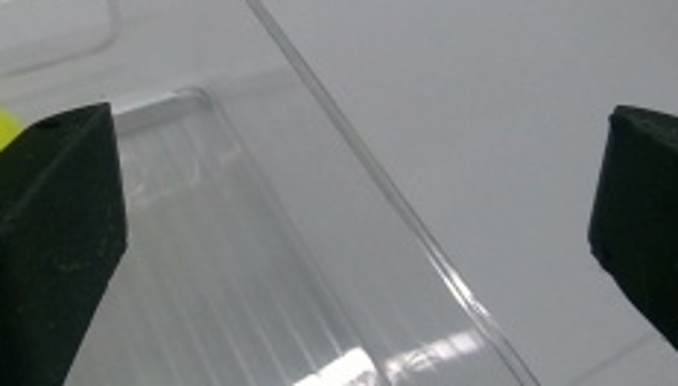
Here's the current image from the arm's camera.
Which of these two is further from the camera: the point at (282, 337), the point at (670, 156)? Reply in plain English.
Of the point at (282, 337) and the point at (670, 156), the more distant from the viewpoint is the point at (282, 337).
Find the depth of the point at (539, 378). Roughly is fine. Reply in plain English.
The camera sees the point at (539, 378) at a depth of 22 cm.
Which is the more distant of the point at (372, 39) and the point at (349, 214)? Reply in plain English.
Between the point at (372, 39) and the point at (349, 214), the one lying at greater depth is the point at (372, 39).
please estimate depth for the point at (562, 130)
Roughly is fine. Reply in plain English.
The distance between the lens and the point at (562, 130) is 29 cm.
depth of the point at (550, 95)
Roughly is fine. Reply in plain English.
By my estimate, the point at (550, 95) is 30 cm from the camera.
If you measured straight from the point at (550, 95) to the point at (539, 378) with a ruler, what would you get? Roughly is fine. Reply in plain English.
A string stretched from the point at (550, 95) to the point at (539, 378) would measure 14 cm.
